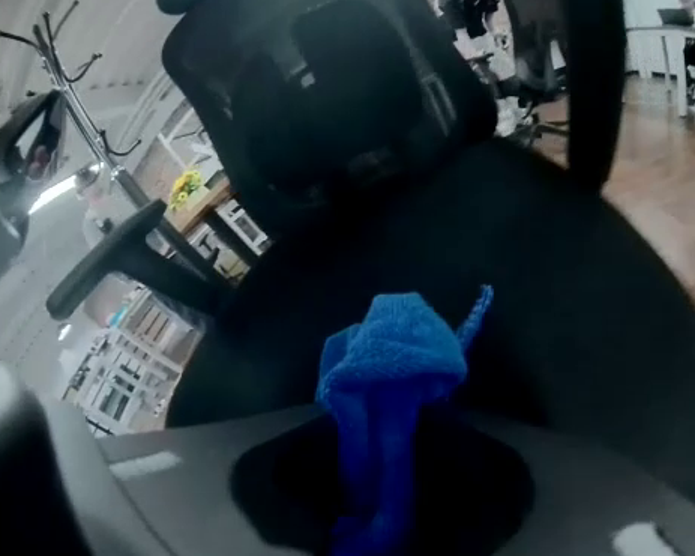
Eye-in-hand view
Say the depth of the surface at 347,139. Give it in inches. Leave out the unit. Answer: 12.5
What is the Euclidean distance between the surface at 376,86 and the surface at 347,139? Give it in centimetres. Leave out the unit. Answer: 8.6
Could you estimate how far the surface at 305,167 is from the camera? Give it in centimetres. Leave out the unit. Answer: 36.2
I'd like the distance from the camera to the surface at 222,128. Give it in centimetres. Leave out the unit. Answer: 35.7
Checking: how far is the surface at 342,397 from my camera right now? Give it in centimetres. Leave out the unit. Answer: 7.4
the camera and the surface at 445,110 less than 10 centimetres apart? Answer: no
